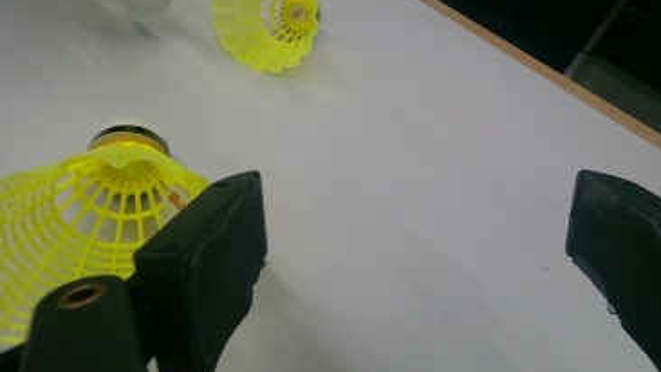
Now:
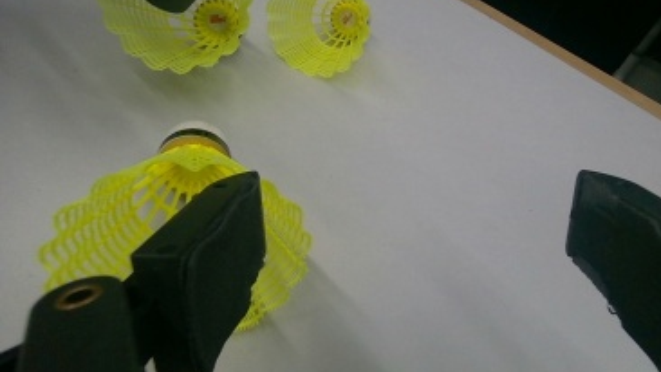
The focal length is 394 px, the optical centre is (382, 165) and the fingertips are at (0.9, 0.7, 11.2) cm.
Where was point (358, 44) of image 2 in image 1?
[308, 39]
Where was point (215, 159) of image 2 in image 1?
[148, 157]
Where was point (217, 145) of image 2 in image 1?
[154, 142]
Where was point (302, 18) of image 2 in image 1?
[250, 12]
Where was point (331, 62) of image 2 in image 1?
[280, 57]
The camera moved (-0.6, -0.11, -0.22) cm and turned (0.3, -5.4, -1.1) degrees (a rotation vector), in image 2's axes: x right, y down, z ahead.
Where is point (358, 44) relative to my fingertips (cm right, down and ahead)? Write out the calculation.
Match in image 1: (308, 39)
Lens distortion: small
Corrected for the turn = (308, 39) rotated by (-0.3, 5.4, 1.1) degrees = (348, 42)
Parallax in x = 348 - 358 = -10 px
Pixels from centre = 348 - 382 = -34 px
Depth = (focal length * move right - pixels from centre * move ahead) / parallax = (394 * (-0.6) - (-34) * (-0.22)) / (-10) = (-236.4 - 7.48) / (-10) = -243.88 / (-10) = 24.4 cm
Right of the camera = (x - centre x) * depth / focal length = (358 - 382) * 24.4 / 394 = -1.5 cm
Down from the camera = (y - centre y) * depth / focal length = (44 - 165) * 24.4 / 394 = -7.5 cm
Offset = (right, down, depth) - fingertips = (-1.5, -7.5, 24.4) - (0.9, 0.7, 11.2) = (-2.4, -8.2, 13.2) cm
Would the fingertips close on that exact spot? no
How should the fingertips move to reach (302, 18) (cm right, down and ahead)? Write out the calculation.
Match in image 1: (250, 12)
Lens distortion: small
Corrected for the turn = (250, 12) rotated by (-0.3, 5.4, 1.1) degrees = (293, 16)
Parallax in x = 293 - 302 = -9 px, too small to triangulate
Depth by eye ≈ 25.1 cm
Right of the camera = (x - centre x) * depth / focal length = (302 - 382) * 25.1 / 394 = -5.1 cm
Down from the camera = (y - centre y) * depth / focal length = (18 - 165) * 25.1 / 394 = -9.4 cm
Offset = (right, down, depth) - fingertips = (-5.1, -9.4, 25.1) - (0.9, 0.7, 11.2) = (-6.0, -10.1, 13.9) cm
Would the fingertips close on that exact spot? no
